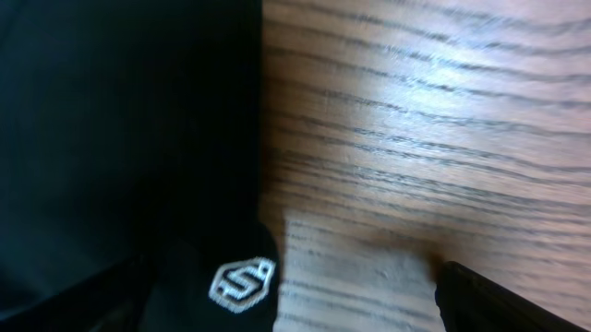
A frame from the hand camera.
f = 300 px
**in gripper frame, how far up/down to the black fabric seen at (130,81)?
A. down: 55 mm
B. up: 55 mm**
B

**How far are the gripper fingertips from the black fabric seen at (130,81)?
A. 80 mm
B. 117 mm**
A

